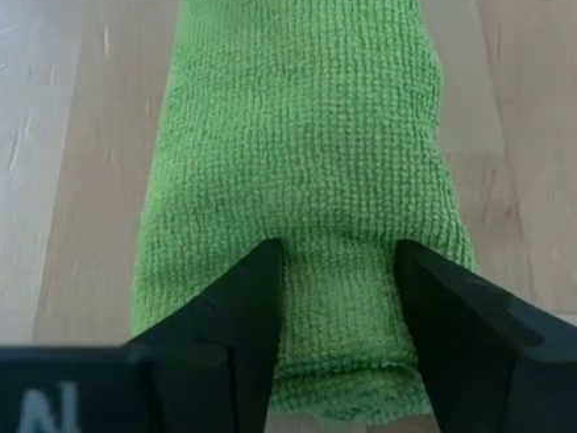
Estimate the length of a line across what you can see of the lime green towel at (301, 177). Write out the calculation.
Physical size ≈ 8.1 cm
Edge pixels: (155, 154), (454, 203)
Apparent size = √((454 - 155)² + (203 - 154)²) = 303 px
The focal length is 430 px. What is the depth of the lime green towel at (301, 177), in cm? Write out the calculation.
Distance = focal length · physical size / apparent size = 430 · 8.1 / 303 = 11.5 cm
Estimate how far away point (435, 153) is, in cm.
11.1
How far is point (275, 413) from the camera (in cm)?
10.7
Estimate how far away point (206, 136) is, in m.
0.115
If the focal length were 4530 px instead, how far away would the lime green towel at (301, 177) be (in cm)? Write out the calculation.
Distance = focal length · physical size / apparent size = 4530 · 8.1 / 303 = 121.1 cm
